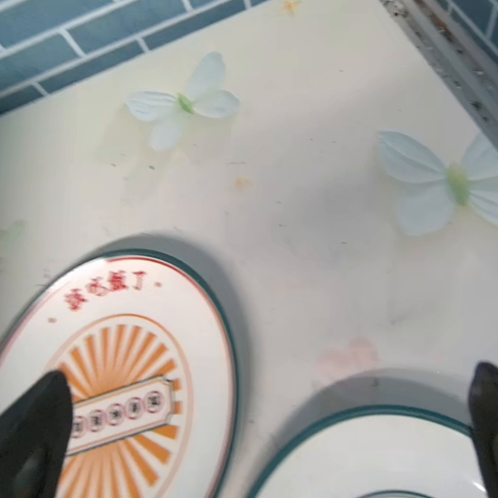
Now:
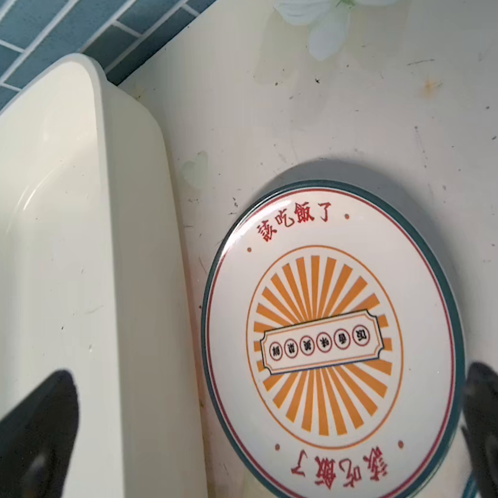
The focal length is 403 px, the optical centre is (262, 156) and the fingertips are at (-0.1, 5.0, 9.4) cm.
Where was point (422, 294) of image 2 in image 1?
[214, 354]
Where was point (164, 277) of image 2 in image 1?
out of view
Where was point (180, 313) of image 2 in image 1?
out of view
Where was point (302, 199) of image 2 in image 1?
[118, 268]
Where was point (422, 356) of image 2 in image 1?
[207, 415]
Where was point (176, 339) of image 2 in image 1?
out of view
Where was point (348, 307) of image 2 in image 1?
[145, 374]
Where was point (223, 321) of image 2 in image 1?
[2, 404]
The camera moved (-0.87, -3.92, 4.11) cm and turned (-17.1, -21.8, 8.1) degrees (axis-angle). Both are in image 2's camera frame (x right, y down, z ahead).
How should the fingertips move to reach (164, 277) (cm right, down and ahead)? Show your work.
Match in image 1: out of view, so can't triangulate
Depth by eye ≈ 30.6 cm
Right of the camera ≈ -7.4 cm
Down from the camera ≈ 8.6 cm
Offset = (right, down, depth) - fingertips = (-7.4, 8.6, 30.6) - (-0.1, 5.0, 9.4) = (-7.3, 3.6, 21.2) cm
Between the fingers? no
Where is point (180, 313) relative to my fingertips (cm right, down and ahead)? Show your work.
Match in image 1: out of view, so can't triangulate
Depth by eye ≈ 31.4 cm
Right of the camera ≈ -6.4 cm
Down from the camera ≈ 11.4 cm
Offset = (right, down, depth) - fingertips = (-6.4, 11.4, 31.4) - (-0.1, 5.0, 9.4) = (-6.3, 6.4, 22.0) cm
Between the fingers? no
